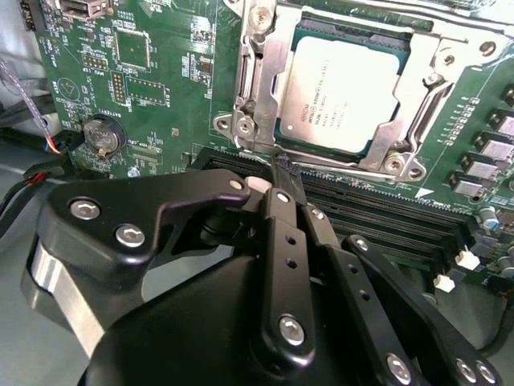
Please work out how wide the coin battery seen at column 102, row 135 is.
22 mm

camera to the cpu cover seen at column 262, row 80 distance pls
132 mm

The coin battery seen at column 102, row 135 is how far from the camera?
171 mm

